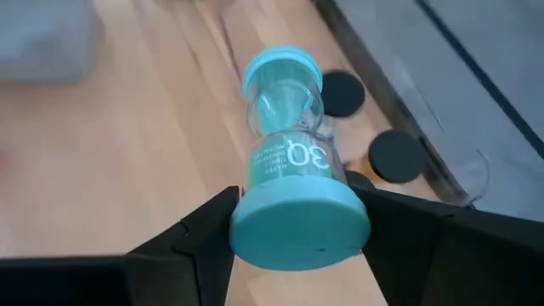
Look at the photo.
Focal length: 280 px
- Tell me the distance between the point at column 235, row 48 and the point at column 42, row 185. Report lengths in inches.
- 10.7 in
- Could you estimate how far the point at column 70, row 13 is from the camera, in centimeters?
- 29.1 cm
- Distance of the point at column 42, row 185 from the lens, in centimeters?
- 28.7 cm
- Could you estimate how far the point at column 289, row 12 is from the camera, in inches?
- 15.6 in
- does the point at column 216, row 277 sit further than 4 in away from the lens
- no
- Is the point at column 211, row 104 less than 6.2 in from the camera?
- no
